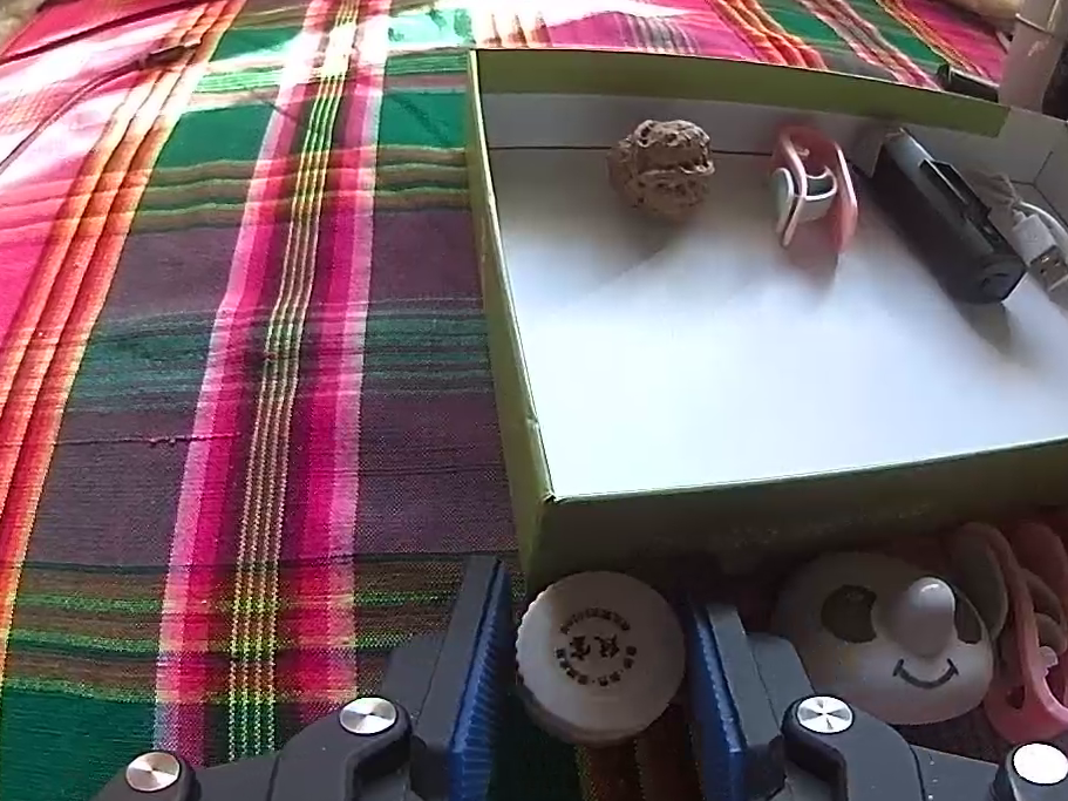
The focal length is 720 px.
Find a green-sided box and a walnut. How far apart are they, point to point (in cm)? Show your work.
Green-sided box: pixel (705, 387), depth ≈ 16.5 cm
Walnut: pixel (659, 165), depth ≈ 18.3 cm
Offset across the image ≈ 5.9 cm
Depth offset = 18.3 − 16.5 = 1.8 cm
Total distance = √(offset across the image² + depth offset²) = √(5.9² + 1.8²) = 6.2 cm
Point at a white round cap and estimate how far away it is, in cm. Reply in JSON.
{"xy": [600, 652], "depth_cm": 10.7}
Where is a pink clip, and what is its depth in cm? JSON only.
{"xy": [809, 176], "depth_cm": 20.5}
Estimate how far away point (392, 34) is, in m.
0.26
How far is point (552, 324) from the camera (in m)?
0.17
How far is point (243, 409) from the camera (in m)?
0.15
